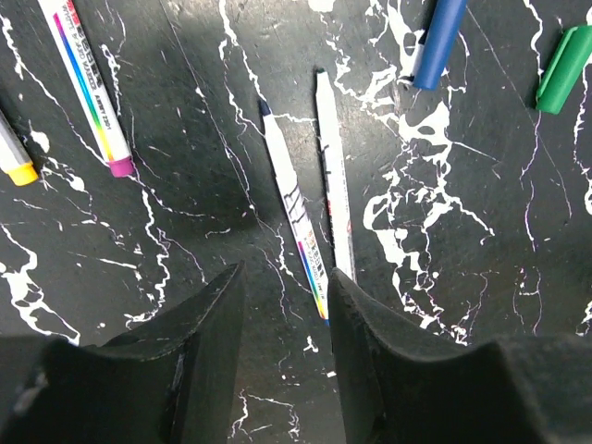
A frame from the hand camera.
If the blue cap at column 437, row 42 and the yellow-capped pen at column 14, row 159 traded places, would the yellow-capped pen at column 14, row 159 end up to the right or left of the blue cap at column 437, row 42? right
Suppose the camera were aimed squarely at the yellow-capped pen at column 14, row 159. Which way, right or left, should it pan to center the green cap at column 561, row 69? right
Would a sideways shift to the camera's left take the gripper away from or toward the purple-capped pen at column 88, row 88? toward
Viewing this photo on a small screen that starts at the top and scrolls down, which of the yellow-capped pen at column 14, row 159 or the green cap at column 561, row 69 comes into view first? the green cap
If the blue cap at column 437, row 42 were pushed straight toward the green cap at column 561, row 69, which way would it move from the camera's view, right or left? right
